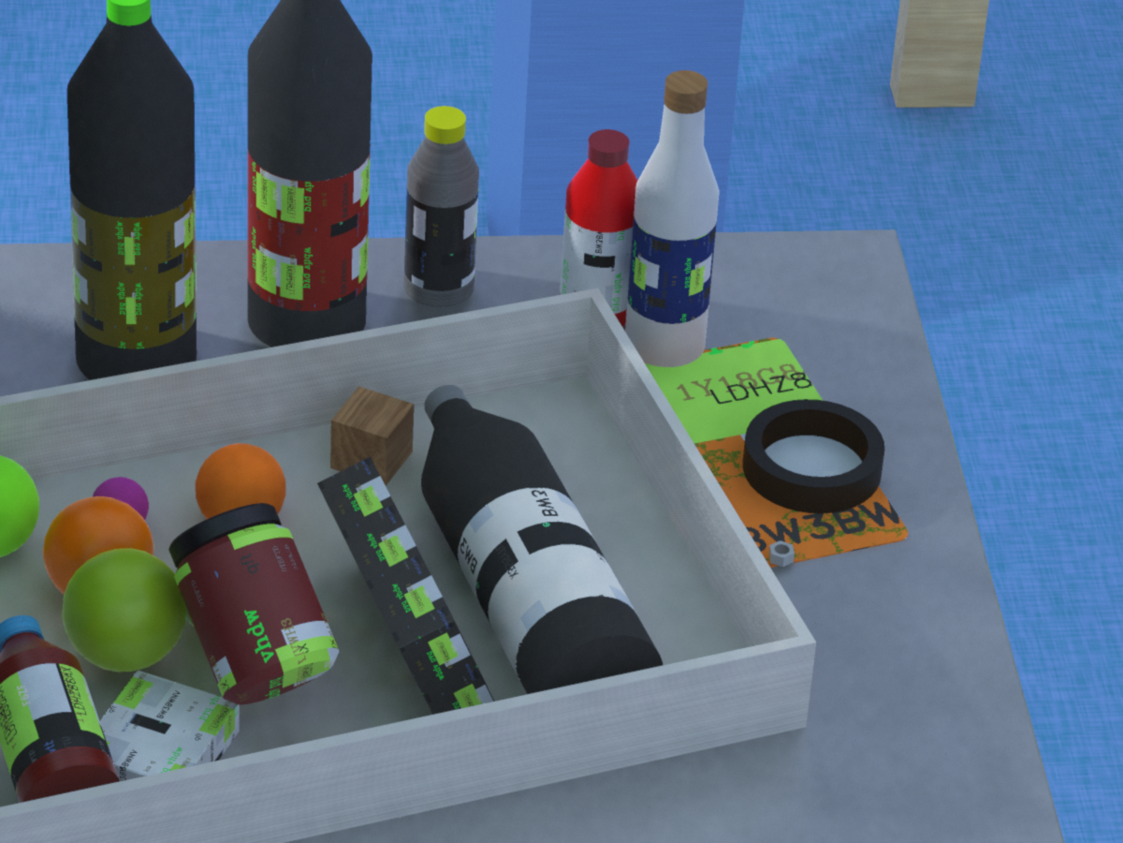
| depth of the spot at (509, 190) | 13.7ft |
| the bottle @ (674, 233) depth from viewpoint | 9.3ft |
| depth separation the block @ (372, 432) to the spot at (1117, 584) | 4.2ft |
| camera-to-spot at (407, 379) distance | 9.3ft |
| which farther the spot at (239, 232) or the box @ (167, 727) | the spot at (239, 232) |
